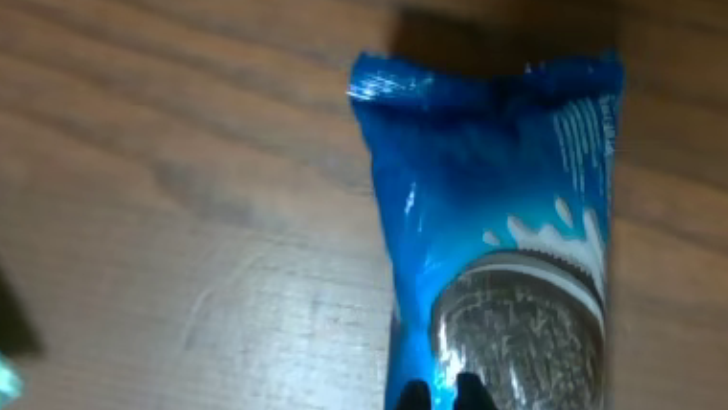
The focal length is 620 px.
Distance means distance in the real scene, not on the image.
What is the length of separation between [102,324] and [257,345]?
0.145ft

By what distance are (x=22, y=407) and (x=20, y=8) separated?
11.2 cm

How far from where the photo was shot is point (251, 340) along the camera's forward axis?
0.571 ft

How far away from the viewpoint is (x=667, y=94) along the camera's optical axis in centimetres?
14.3

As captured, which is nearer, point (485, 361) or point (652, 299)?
point (485, 361)

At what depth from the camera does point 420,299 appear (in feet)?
0.424

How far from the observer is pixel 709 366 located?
0.155 meters

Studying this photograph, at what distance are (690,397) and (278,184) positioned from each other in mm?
123

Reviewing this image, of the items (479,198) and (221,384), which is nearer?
(479,198)

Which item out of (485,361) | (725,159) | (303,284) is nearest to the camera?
(485,361)

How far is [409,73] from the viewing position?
0.134 m

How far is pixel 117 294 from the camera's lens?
17.7cm

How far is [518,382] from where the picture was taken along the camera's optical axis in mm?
121

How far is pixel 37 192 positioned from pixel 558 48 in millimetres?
141

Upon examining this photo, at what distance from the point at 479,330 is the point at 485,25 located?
0.238 ft

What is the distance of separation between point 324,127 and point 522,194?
0.056 metres

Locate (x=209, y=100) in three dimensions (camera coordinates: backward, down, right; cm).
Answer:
(-16.2, -2.6, -3.8)

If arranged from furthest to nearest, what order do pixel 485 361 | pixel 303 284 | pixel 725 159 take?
1. pixel 303 284
2. pixel 725 159
3. pixel 485 361

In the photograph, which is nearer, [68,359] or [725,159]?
[725,159]

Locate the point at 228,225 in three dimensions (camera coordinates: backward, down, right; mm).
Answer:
(-168, 5, -35)

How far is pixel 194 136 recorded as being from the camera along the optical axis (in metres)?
0.164

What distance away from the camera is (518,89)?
135 millimetres

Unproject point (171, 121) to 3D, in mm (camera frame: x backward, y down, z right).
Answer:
(-164, -21, -49)
